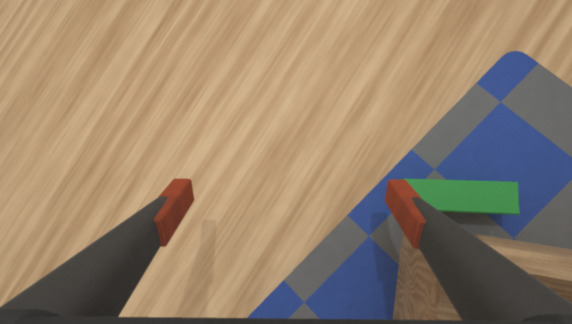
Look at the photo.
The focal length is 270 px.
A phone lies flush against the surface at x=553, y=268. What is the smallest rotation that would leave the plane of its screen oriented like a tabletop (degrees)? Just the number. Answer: 0
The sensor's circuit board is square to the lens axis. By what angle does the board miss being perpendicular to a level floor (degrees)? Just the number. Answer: 80
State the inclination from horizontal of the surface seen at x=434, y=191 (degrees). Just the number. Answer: 0
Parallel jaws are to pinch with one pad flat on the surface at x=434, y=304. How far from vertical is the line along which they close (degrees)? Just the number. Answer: 90
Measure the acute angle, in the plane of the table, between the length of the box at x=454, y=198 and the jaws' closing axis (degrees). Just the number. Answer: 2
